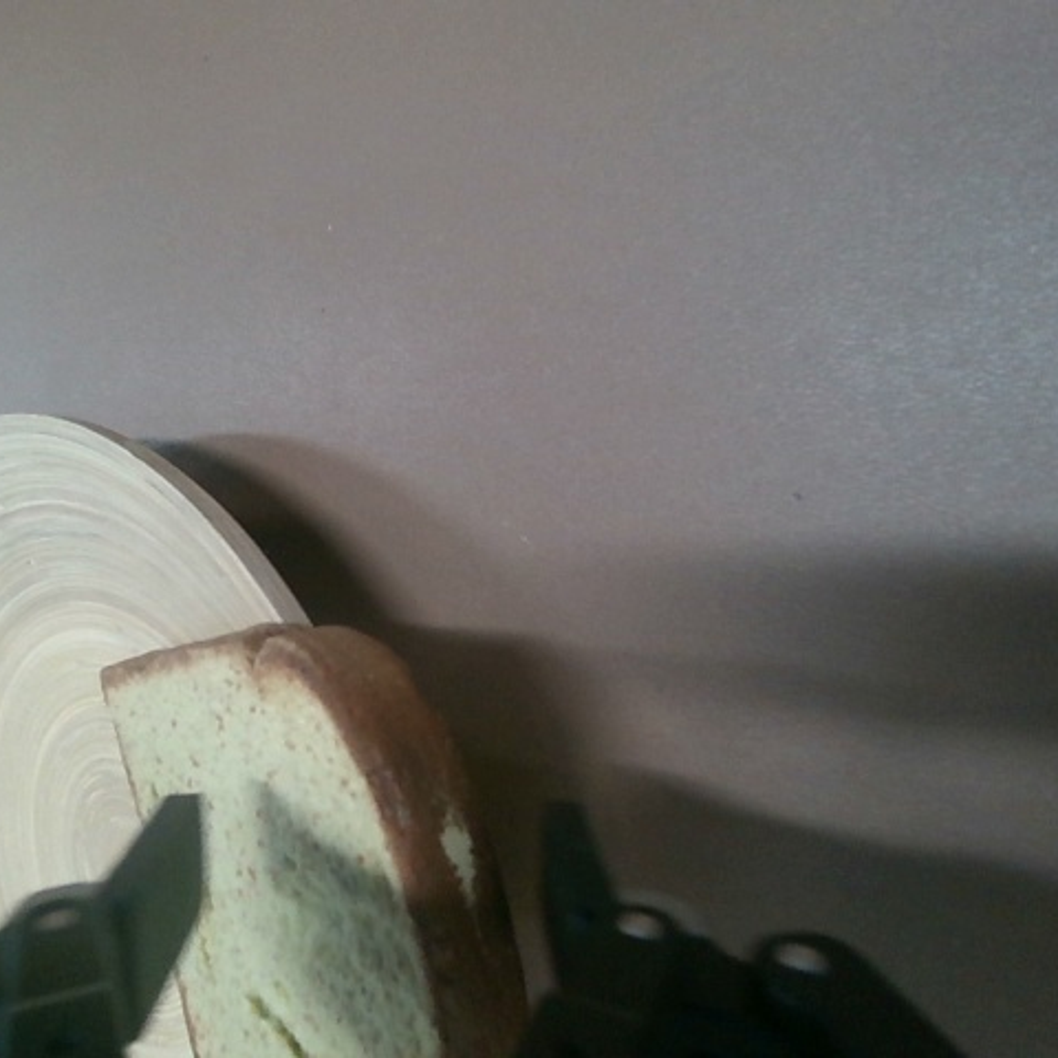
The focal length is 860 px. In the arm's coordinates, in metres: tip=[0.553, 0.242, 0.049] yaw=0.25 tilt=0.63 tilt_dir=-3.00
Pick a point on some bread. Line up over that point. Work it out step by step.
Bread: at (351, 935)
Spot straight below the gripper: (376, 842)
Offset right in the image ≈ 0.004 m
Offset up in the image ≈ -0.011 m
Image right, in the arm's axes = (cos(yaw), sin(yaw)) = (cos(0.25), sin(0.25)) = (0.969, 0.247)
Image up, in the arm's axes = (-sin(yaw), cos(yaw)) = (-0.247, 0.969)
Move = offset right · image right + offset up · image up = 0.004 · (0.969, 0.247) + (-0.011) · (-0.247, 0.969) = (0.007, -0.010) m
Target = tip + move = (0.553, 0.242) + (0.007, -0.010) = (0.560, 0.232) m
Distance to move = √(0.007² + (-0.010)²) = 0.012 m
Lined up to begin with (within 0.02 m)? 0.012 < 0.02, so yes
